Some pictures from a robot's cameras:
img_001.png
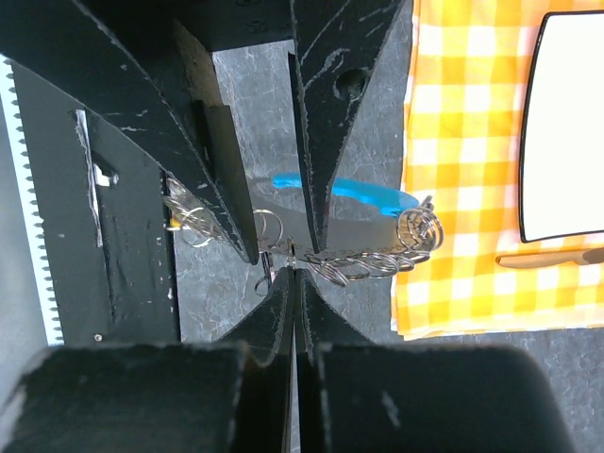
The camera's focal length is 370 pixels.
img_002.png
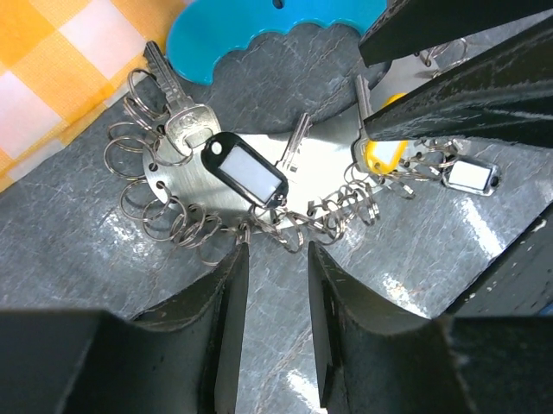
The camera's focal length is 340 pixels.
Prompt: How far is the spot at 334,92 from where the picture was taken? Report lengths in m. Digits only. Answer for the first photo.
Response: 0.083

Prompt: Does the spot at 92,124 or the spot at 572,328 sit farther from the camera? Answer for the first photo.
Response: spot at 572,328

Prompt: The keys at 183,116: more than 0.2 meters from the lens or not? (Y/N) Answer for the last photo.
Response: N

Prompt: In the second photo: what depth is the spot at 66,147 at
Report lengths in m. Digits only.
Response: 0.153

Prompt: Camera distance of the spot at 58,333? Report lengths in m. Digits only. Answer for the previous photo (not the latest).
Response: 0.371

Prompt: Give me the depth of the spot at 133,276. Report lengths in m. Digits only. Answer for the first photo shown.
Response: 0.366

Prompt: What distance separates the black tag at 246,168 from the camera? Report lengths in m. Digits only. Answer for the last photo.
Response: 0.166

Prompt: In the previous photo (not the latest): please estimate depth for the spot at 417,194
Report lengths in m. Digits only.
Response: 0.369

